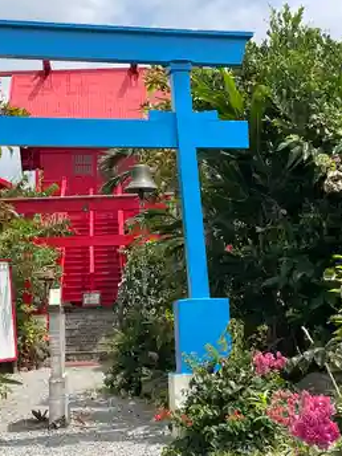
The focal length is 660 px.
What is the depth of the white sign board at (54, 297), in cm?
761.3
